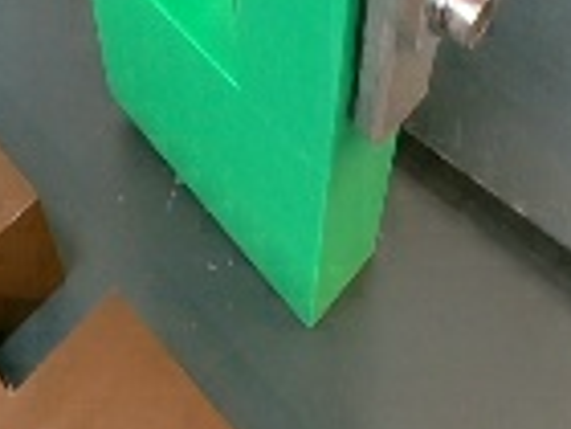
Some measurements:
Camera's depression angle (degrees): 52
